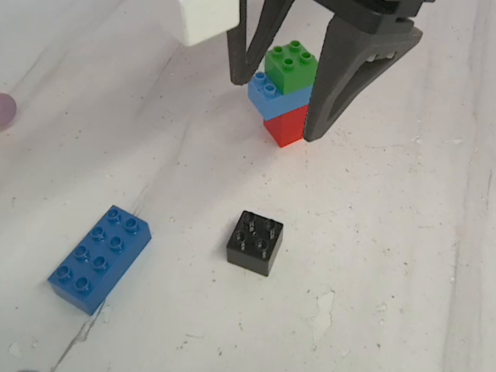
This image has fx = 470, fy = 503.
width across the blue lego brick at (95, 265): 3.5 centimeters
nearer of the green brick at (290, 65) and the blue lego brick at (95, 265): the blue lego brick
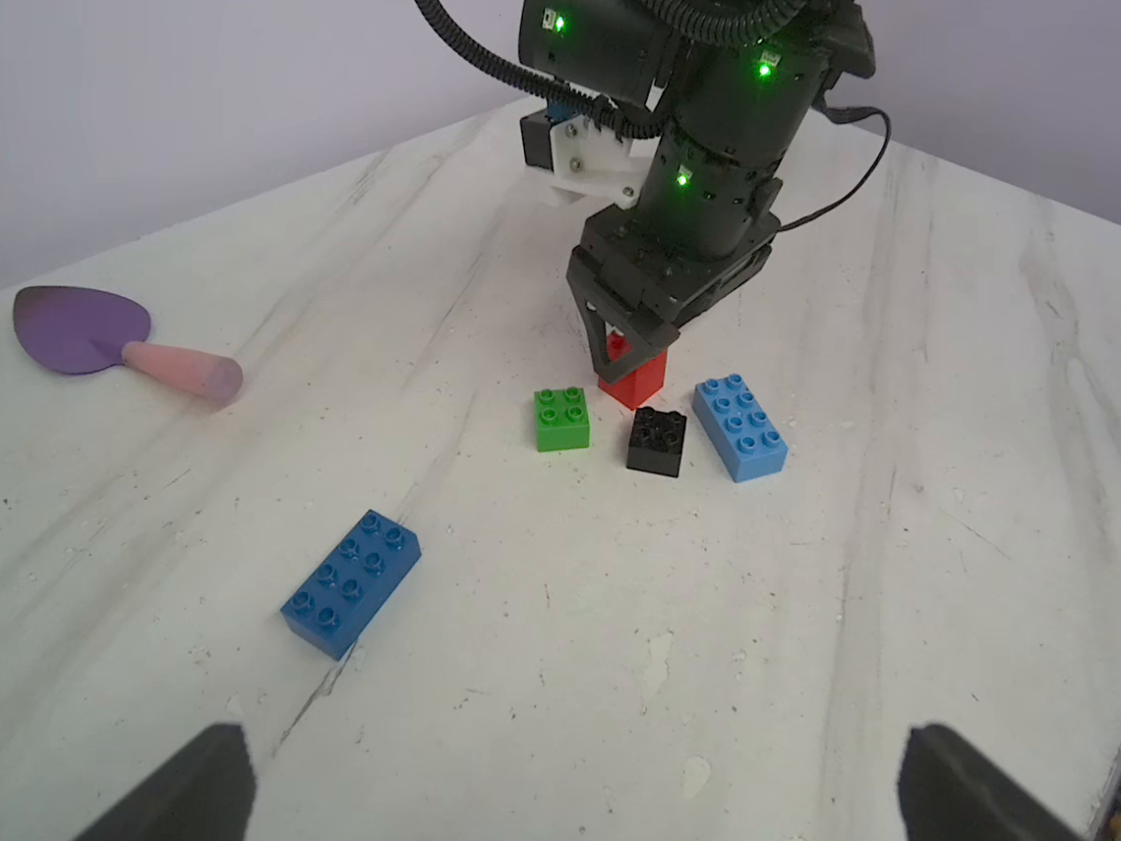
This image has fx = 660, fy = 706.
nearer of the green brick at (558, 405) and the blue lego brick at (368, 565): the blue lego brick
